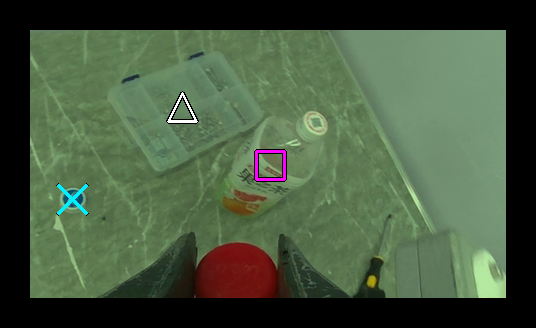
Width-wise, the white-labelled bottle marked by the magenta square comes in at 8.4 cm.
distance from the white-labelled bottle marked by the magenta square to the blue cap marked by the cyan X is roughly 25.8 cm
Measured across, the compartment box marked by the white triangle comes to 13.8 cm.
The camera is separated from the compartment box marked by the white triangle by 55.6 cm.
